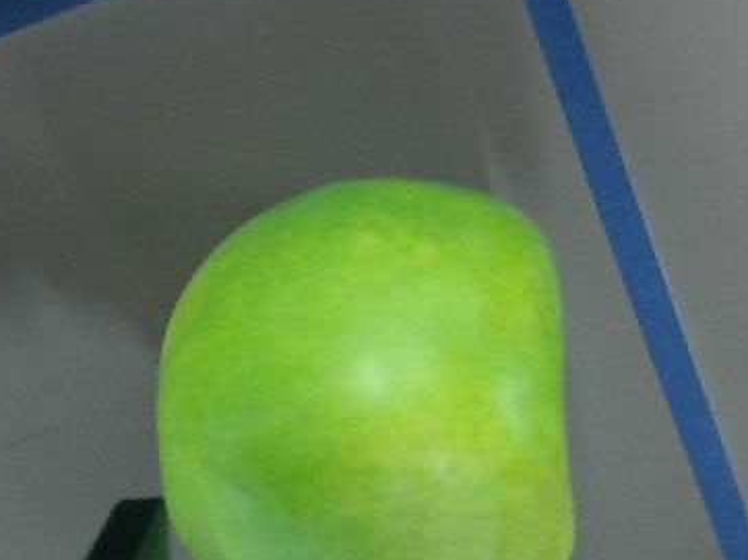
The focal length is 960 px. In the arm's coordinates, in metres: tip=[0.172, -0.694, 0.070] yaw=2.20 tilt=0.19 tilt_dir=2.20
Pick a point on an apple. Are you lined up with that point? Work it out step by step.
Apple: pixel (362, 418)
Going straight down, the gripper lands at: (453, 516)
Gap right in the image: about -0.016 m
Gap up in the image: about 0.022 m
Image right, in the arm's axes = (cos(yaw), sin(yaw)) = (cos(2.20), sin(2.20)) = (-0.589, 0.808)
Image up, in the arm's axes = (-sin(yaw), cos(yaw)) = (-0.808, -0.589)
Move = gap right * image right + gap up * image up = -0.016 * (-0.589, 0.808) + 0.022 * (-0.808, -0.589) = (-0.008, -0.026) m
Target = tip + move = (0.172, -0.694) + (-0.008, -0.026) = (0.164, -0.720) m
Distance to move = sqrt((-0.008)^2 + (-0.026)^2) = 0.027 m
Lined up (within 0.02 m)? 0.027 >= 0.02, so no
